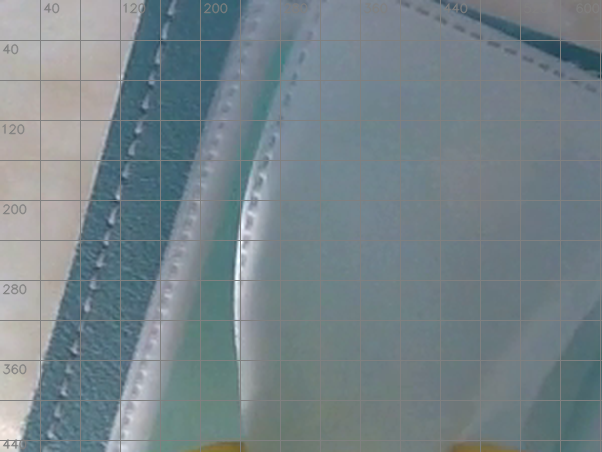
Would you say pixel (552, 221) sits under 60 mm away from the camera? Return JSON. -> {"answer": false}
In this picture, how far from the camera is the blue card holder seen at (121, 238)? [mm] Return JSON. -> {"answer_mm": 104}
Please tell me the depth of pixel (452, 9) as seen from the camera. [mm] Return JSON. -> {"answer_mm": 99}
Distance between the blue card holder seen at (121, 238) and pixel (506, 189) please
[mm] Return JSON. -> {"answer_mm": 54}
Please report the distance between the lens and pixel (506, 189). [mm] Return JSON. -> {"answer_mm": 112}
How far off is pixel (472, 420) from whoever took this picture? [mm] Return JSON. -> {"answer_mm": 111}
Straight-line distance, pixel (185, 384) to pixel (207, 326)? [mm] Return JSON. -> {"answer_mm": 9}
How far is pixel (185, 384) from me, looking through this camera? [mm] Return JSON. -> {"answer_mm": 108}
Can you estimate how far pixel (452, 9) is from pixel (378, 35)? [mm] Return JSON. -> {"answer_mm": 11}
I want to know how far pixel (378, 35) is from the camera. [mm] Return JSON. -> {"answer_mm": 105}
